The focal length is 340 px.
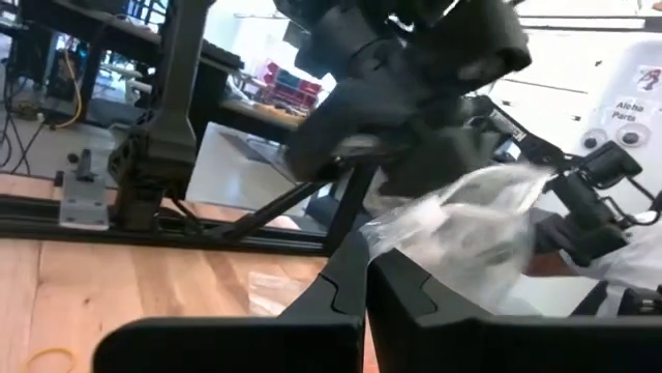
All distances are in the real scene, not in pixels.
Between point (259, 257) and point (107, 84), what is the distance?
3.304 meters

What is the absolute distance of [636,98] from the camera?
115.88 inches

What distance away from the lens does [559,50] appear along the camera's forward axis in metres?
3.652

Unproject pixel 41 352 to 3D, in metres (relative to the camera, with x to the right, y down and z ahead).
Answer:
(-0.236, 0.132, 0.268)

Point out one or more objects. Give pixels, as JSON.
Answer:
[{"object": "bag", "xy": [467, 238]}]

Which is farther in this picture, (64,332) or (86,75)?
(86,75)

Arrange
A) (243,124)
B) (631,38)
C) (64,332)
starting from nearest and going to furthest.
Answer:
1. (64,332)
2. (243,124)
3. (631,38)

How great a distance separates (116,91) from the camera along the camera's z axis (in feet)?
9.902

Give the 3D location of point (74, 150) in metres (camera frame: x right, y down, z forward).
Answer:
(-1.931, -0.290, 2.473)

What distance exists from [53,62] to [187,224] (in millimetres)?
3348

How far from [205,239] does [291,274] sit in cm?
14.8

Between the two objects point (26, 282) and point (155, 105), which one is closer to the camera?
point (26, 282)

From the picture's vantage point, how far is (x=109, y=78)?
3.037 meters

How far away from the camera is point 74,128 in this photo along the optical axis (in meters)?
2.888

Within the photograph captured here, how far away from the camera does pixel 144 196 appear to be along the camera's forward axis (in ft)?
1.466

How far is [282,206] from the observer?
1.885 feet

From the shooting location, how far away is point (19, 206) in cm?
40.2

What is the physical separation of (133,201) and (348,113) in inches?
14.63
